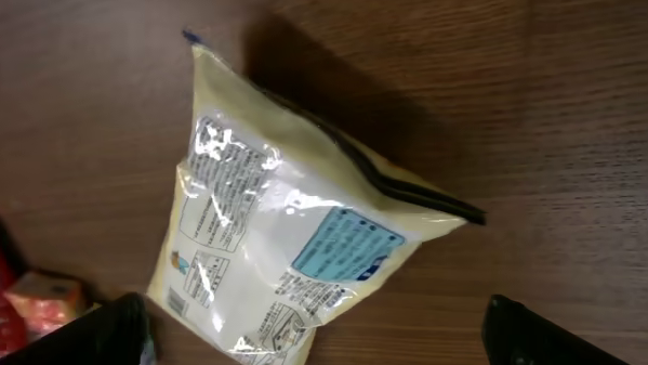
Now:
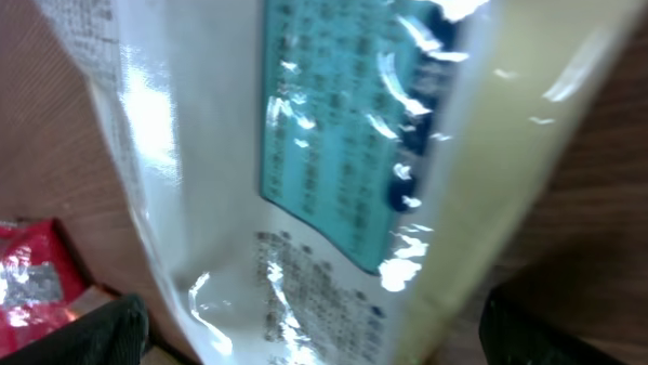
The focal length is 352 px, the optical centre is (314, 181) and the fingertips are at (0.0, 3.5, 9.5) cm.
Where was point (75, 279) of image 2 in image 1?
[9, 267]
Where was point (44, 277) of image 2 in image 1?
out of view
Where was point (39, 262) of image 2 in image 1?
out of view
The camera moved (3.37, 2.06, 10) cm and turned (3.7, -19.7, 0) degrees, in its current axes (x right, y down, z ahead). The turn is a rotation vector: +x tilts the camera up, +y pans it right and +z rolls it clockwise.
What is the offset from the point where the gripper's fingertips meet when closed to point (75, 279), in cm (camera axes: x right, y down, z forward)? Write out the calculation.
Same point in image 1: (9, 267)
Lens distortion: small
Corrected for the turn = (9, 267) rotated by (-3.7, 19.7, 0) degrees = (175, 273)
Shift in x = 175 - 75 = 100 px
Pixels from centre = 175 - 314 = -139 px
Depth = (focal length × move right - pixels from centre × move ahead) / shift = (352 × 3.37 - (-139) × 10) / 100 = (1186.24 - (-1390)) / 100 = 2576.24 / 100 = 25.8 cm
Right of the camera ≈ -17.8 cm
Down from the camera ≈ 7.3 cm
Offset = (right, down, depth) - fingertips = (-17.8, 7.3, 25.8) - (0.0, 3.5, 9.5) = (-17.8, 3.8, 16.3) cm
Between the fingers? no
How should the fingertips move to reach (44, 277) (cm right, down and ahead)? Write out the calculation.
Same point in image 1: out of view, so can't triangulate
Depth ≈ 25.0 cm
Right of the camera ≈ -19.4 cm
Down from the camera ≈ 6.9 cm
Offset = (right, down, depth) - fingertips = (-19.4, 6.9, 25.0) - (0.0, 3.5, 9.5) = (-19.4, 3.4, 15.5) cm
Between the fingers? no
